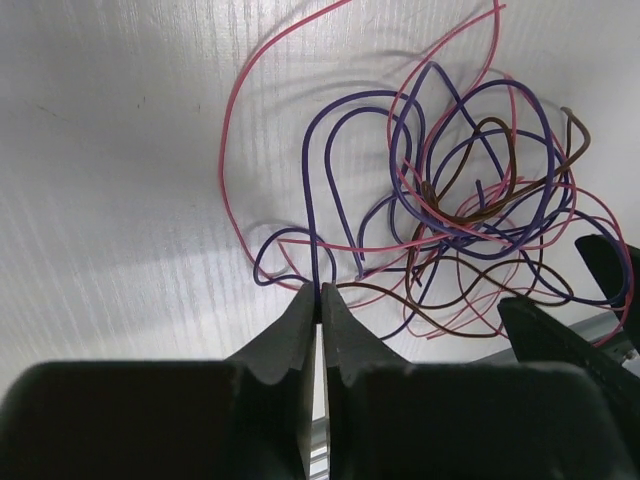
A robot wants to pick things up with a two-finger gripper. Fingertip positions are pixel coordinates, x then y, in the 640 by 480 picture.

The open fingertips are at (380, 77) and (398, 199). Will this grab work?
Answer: No

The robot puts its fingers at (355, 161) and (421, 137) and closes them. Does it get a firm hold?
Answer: Yes

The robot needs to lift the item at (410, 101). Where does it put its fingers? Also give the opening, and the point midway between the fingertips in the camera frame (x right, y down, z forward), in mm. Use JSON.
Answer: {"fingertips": [[361, 133], [417, 140]], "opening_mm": 26, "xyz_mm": [31, -44, 149]}

